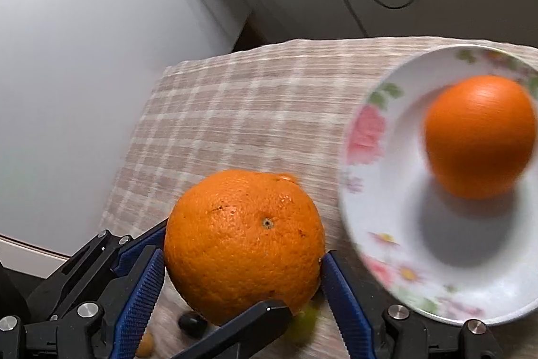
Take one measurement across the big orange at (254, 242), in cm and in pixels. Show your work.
Actual size ≈ 6.7 cm
Edges: (164, 256), (324, 232)
Apparent size = √((324 - 164)² + (256 - 232)²) = 162 px
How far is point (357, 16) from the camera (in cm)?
48.4
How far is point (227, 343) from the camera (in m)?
0.081
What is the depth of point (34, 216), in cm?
34.5
